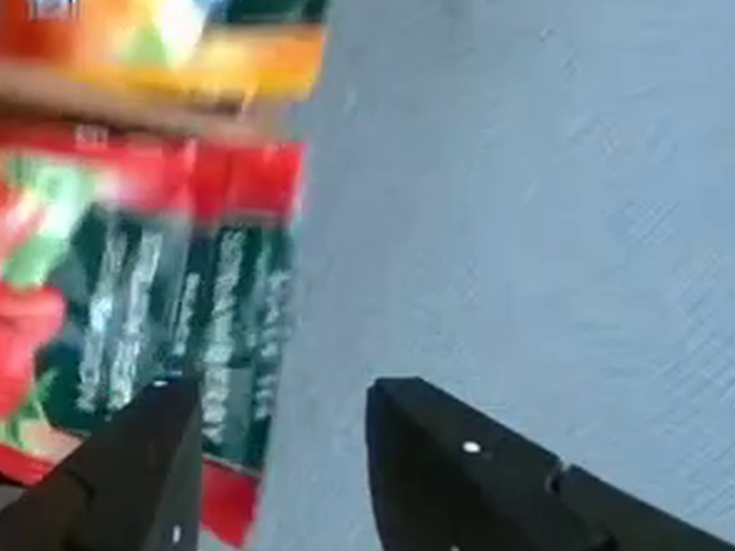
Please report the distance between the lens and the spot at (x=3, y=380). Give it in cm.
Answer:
13.9 cm
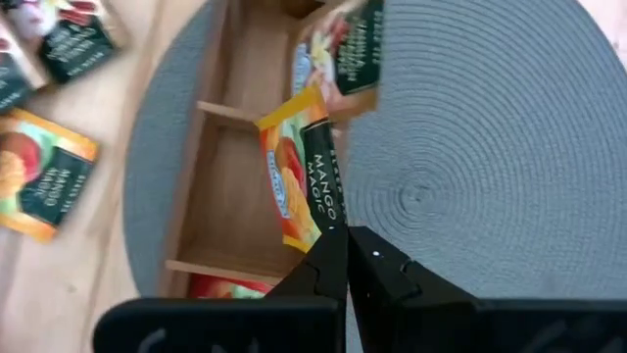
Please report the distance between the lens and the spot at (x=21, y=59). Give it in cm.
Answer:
18.0 cm
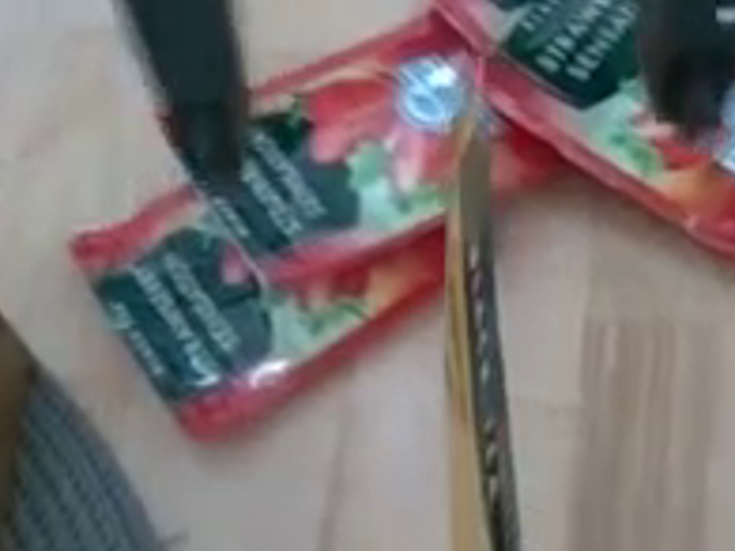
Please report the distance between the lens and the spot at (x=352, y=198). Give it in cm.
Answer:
26.3 cm
